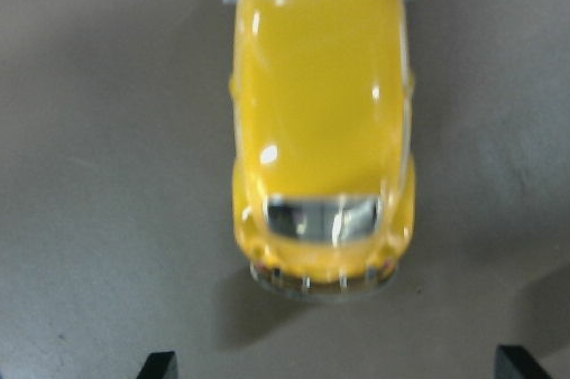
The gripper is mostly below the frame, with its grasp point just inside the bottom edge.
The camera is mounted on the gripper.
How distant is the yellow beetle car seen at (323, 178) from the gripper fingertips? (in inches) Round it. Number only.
3
